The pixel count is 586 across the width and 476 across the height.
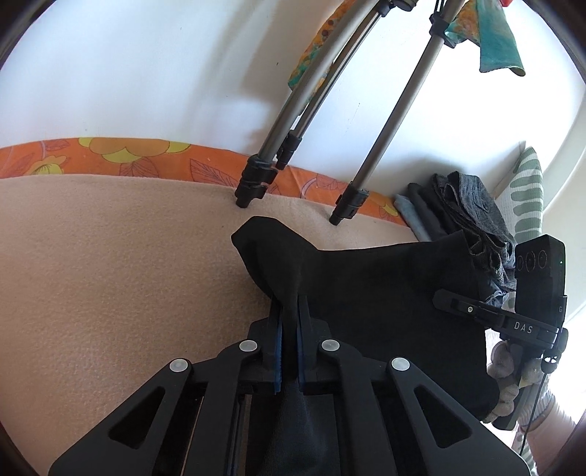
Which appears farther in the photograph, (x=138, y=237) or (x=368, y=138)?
(x=368, y=138)

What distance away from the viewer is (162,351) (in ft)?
0.337

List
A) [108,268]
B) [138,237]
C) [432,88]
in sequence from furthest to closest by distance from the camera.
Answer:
1. [432,88]
2. [138,237]
3. [108,268]

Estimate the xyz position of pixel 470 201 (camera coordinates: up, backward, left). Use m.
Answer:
(0.077, -0.303, -0.323)

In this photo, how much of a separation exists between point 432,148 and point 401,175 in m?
0.078

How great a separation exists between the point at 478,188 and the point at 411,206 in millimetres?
178

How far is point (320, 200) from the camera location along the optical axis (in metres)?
0.267

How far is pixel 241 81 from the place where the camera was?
190 mm

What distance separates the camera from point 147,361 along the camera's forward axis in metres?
0.095

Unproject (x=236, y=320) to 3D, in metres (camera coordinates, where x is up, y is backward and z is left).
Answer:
(-0.049, -0.135, 0.034)

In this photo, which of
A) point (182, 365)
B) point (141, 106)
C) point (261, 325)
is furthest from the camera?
point (141, 106)

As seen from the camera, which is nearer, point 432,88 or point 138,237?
point 138,237

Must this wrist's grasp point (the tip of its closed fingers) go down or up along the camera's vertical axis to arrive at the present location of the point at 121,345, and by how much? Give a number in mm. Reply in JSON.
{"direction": "down", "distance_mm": 22}

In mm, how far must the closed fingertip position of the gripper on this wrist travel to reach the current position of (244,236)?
52

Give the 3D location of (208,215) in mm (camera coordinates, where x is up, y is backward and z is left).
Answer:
(24, -177, 67)

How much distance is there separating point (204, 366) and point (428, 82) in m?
0.375

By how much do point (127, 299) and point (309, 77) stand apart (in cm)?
18.9

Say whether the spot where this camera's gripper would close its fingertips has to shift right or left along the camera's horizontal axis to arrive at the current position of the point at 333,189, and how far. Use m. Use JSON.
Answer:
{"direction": "right", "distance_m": 0.062}

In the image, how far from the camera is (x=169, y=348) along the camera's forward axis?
10.6cm

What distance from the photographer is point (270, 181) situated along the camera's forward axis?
179 millimetres

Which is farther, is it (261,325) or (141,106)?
(141,106)

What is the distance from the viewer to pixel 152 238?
142mm

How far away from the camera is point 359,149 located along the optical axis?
11.56 inches

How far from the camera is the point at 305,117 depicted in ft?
0.722

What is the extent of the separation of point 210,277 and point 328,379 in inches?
4.21

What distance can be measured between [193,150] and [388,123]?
207 millimetres

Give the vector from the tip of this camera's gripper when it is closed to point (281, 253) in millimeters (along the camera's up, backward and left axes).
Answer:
(29, -8, 5)
